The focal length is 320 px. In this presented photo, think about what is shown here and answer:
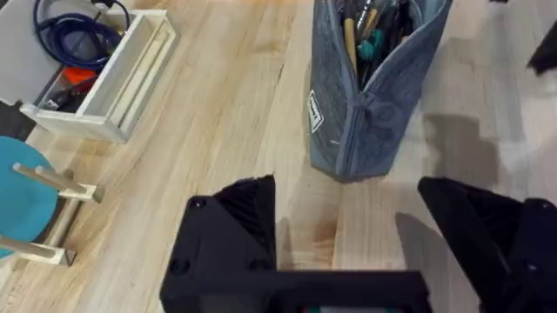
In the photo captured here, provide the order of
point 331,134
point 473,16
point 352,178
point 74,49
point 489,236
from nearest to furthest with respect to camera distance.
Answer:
point 489,236 → point 331,134 → point 352,178 → point 473,16 → point 74,49

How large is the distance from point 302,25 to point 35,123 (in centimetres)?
37.7

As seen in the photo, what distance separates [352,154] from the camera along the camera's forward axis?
0.858 ft

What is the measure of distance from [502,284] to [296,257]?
171mm

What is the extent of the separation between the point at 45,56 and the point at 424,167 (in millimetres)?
443

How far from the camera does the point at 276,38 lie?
41.5cm

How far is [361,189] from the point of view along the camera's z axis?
0.298m

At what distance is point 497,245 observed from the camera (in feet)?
0.463

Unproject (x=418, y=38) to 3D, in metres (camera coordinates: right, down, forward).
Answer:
(0.117, -0.100, 0.261)

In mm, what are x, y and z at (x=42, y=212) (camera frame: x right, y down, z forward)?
(-242, 55, 327)

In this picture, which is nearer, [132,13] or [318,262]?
[318,262]

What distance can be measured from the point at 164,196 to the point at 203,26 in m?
0.260

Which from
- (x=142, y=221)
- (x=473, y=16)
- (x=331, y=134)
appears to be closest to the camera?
(x=331, y=134)

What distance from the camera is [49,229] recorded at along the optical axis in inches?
13.18

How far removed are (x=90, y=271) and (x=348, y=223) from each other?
9.96 inches

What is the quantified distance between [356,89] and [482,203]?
0.118 metres

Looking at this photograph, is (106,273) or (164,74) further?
(164,74)

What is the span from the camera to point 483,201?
167 millimetres

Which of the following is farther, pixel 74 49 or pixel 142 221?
pixel 74 49

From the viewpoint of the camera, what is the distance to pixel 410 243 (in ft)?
0.882

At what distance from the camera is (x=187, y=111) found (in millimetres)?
383

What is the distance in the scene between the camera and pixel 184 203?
325 millimetres

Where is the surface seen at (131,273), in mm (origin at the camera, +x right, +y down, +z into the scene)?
(-136, 108, 300)
